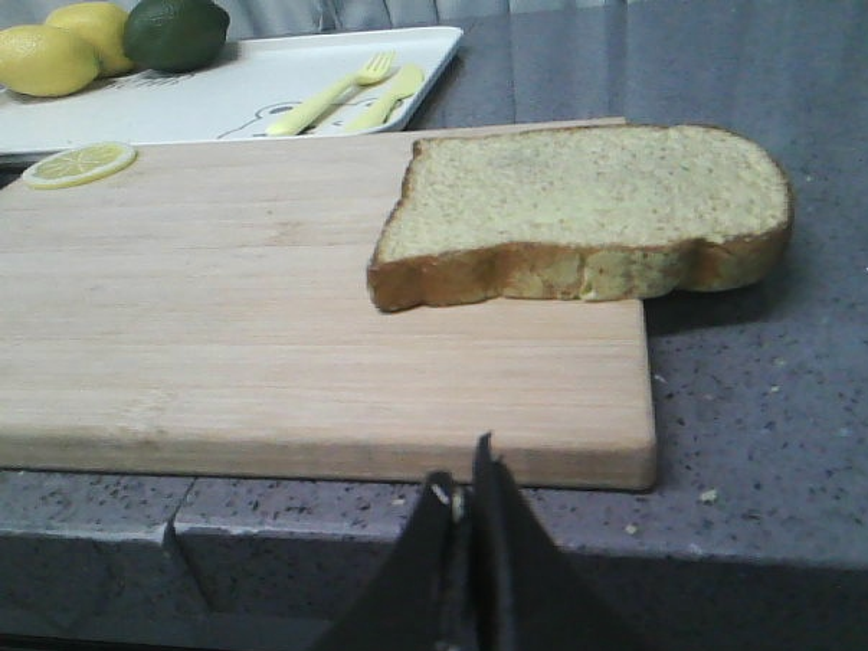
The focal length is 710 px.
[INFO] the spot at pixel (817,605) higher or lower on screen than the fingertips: Lower.
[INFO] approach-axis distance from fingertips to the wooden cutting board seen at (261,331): 12 cm.
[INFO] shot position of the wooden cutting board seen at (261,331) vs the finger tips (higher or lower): Higher.
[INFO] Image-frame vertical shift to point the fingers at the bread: Up.
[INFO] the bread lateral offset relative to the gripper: 4 cm to the right.
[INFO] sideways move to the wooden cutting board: 7 cm to the left.
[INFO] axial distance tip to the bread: 15 cm.
